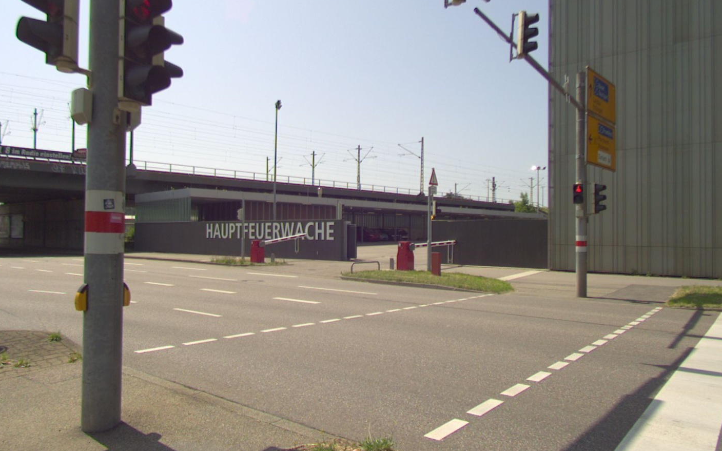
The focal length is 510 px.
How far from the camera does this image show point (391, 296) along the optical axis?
14.2 metres

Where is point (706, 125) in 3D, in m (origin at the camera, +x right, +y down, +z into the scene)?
(12.36, -3.50, 19.61)

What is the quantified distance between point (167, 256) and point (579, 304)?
33.5 metres

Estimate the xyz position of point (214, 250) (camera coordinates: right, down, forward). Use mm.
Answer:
(-10643, 1718, 36137)

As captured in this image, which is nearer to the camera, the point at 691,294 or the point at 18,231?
the point at 691,294

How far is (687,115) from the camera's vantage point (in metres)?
19.9

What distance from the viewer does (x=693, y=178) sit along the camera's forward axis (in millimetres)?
19814

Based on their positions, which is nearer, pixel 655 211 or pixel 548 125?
pixel 655 211

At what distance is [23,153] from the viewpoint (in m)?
37.5

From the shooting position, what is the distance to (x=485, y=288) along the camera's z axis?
1619cm

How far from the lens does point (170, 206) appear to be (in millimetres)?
39718

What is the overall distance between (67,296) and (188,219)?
88.3ft

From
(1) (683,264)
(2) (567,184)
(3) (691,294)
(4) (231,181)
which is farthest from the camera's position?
(4) (231,181)

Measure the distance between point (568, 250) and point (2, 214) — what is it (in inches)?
2508

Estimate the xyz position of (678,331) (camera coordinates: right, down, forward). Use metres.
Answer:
(5.31, 1.74, 9.18)

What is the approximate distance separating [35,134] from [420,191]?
49.9 m

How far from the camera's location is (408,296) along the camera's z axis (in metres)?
14.5

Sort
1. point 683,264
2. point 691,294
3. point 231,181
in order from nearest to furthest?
1. point 691,294
2. point 683,264
3. point 231,181

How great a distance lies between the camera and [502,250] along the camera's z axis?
24387 millimetres

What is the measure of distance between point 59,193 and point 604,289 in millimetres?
43240

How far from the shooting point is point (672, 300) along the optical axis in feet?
46.6

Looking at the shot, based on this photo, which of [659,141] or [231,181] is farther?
[231,181]

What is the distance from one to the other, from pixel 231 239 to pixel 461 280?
2057cm
